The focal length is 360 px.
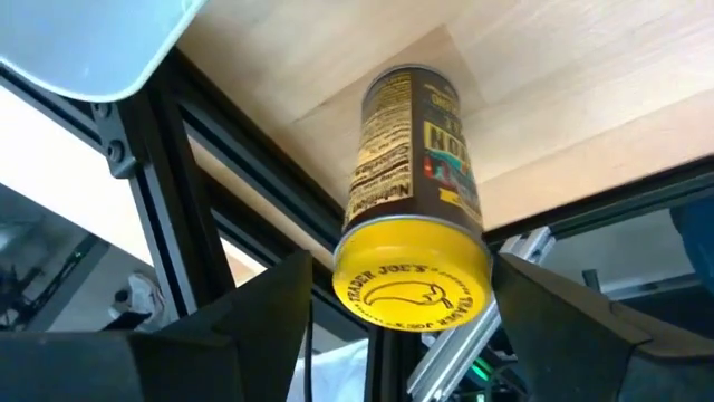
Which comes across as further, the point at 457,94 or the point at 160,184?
the point at 457,94

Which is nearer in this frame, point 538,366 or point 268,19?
point 538,366

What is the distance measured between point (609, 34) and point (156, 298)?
93.95 inches

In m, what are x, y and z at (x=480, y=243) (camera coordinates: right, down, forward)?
(0.036, 0.012, 0.109)

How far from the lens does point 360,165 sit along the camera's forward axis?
140mm

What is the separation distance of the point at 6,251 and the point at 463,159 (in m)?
2.282

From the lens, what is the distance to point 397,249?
0.337ft

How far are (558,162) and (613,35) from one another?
71 mm

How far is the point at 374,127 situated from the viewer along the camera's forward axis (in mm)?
150

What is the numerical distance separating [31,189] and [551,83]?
0.339 m

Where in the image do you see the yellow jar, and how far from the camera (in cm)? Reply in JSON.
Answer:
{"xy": [412, 191], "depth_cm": 11.4}

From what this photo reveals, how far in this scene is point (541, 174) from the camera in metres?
0.212

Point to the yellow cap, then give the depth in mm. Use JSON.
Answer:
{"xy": [413, 284], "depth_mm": 109}

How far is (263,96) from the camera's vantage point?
0.619 ft

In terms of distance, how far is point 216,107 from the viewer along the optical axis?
0.184 metres

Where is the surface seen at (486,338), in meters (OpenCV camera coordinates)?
(0.079, 0.083, 0.224)

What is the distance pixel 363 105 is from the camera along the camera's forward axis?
0.181 meters

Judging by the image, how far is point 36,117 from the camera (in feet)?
0.685

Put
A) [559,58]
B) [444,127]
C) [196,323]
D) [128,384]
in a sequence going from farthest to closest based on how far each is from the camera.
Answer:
[559,58], [444,127], [196,323], [128,384]
